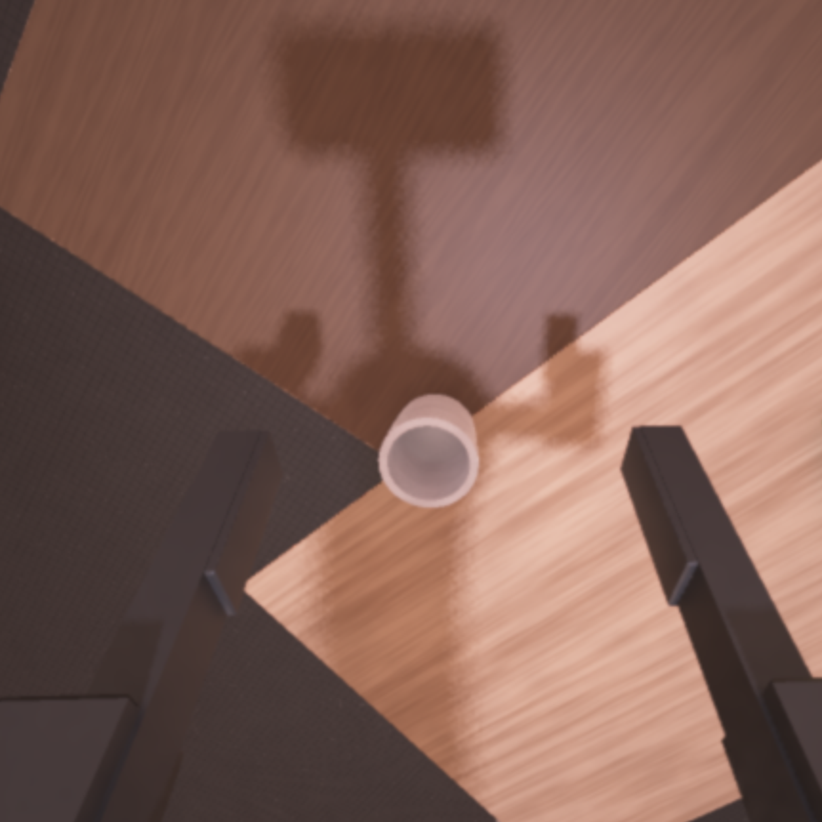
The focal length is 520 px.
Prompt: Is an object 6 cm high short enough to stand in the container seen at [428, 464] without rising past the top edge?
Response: nope

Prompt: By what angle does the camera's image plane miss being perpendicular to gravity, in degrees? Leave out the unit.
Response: 23

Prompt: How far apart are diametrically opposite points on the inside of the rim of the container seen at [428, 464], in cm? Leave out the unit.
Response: 4

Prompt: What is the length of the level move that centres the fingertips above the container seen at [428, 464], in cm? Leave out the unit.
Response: 5

